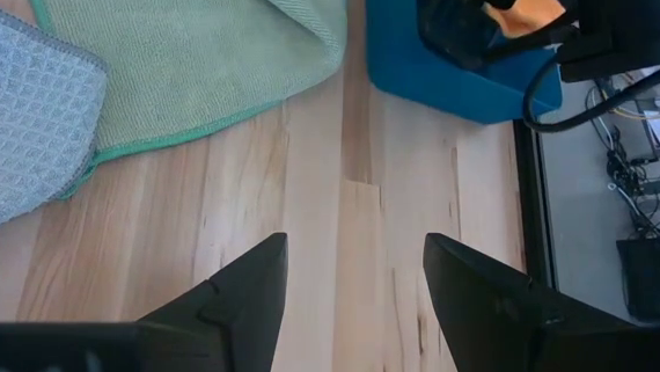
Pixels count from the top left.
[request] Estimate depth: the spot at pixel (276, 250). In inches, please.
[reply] About 4 in.
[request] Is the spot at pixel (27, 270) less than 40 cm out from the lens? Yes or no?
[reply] Yes.
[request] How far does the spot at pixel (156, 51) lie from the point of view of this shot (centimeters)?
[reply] About 23 cm.
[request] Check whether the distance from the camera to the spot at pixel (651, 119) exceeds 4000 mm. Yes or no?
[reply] No.
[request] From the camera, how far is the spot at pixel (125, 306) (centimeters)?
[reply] About 19 cm.
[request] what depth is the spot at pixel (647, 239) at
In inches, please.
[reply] About 84 in.
